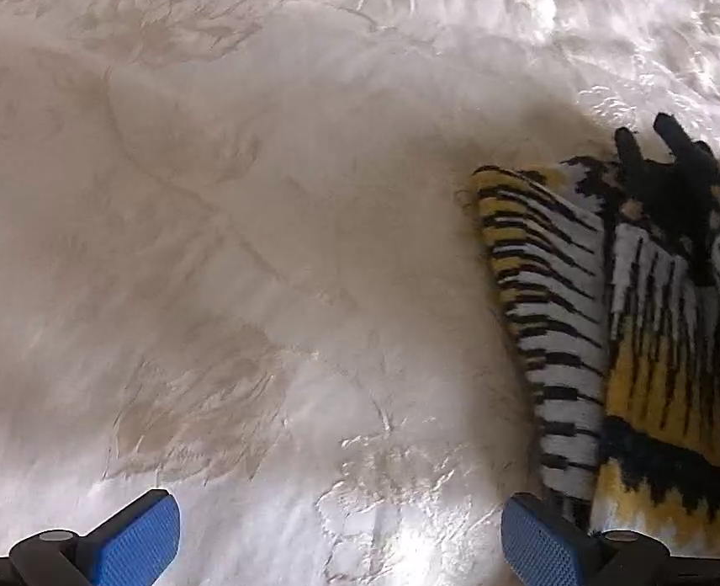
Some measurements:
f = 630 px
Prompt: From the camera's point of view, is pixel 55,445 or pixel 619,411 farther away? Answer in a sentence.
Response: Pixel 619,411 lies farther out.

Prompt: Tell me which of the bedspread located at 197,151 and pixel 35,260 sits nearer to the lens. Tell me briefly.
Response: pixel 35,260

Prompt: Please tell me the depth of pixel 192,482 as seen from the camera. Tell me briefly.
Response: Estimated at 17.7cm.

Prompt: How far does the camera sit from pixel 502,327? Tell me briefly.
Response: 23.4cm from the camera.

Prompt: What's the range from the camera to pixel 177,430? Answer in a sentence.
Response: The depth is 18.3cm.

Prompt: Is the separation between pixel 533,439 and the camera under 40cm? True or false?
Response: true

Prompt: how far away is pixel 35,260 from the bedspread located at 197,151
Tell me briefly.
Response: Around 7.7cm, point to point.

Prompt: Pixel 192,482 and pixel 55,445: distance? Tell me briefly.
Response: About 4.4cm apart.

